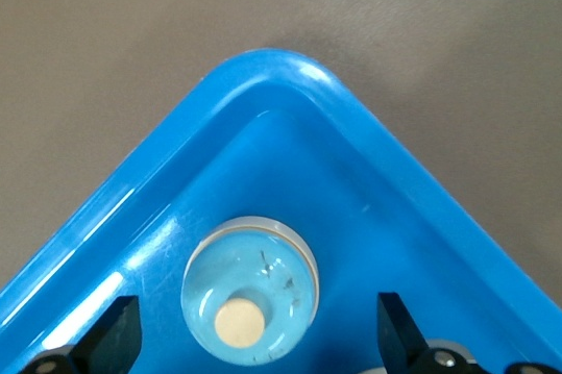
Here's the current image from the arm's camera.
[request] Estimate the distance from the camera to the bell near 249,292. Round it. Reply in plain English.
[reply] Depth: 16cm.
